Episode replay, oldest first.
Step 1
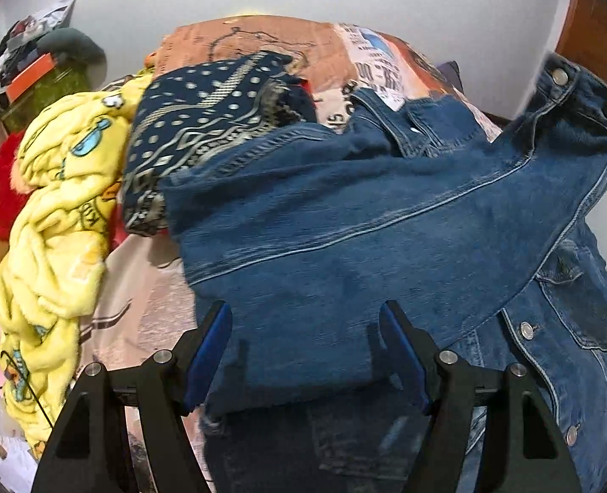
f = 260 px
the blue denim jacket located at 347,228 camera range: 0.183 m
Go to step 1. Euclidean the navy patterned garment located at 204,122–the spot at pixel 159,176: 0.067 m
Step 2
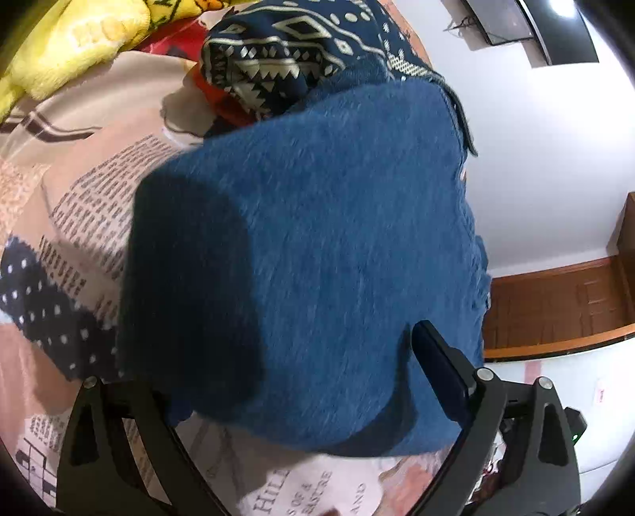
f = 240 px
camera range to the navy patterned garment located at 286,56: 0.083 m
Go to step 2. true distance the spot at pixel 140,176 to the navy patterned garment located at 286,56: 0.087 m
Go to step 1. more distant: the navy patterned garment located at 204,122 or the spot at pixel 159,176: the navy patterned garment located at 204,122
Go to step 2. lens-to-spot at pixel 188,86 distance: 0.124 m
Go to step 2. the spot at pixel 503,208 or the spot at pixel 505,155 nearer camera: the spot at pixel 505,155
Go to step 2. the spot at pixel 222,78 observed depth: 0.093 m
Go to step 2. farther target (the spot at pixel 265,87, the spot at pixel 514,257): the spot at pixel 514,257
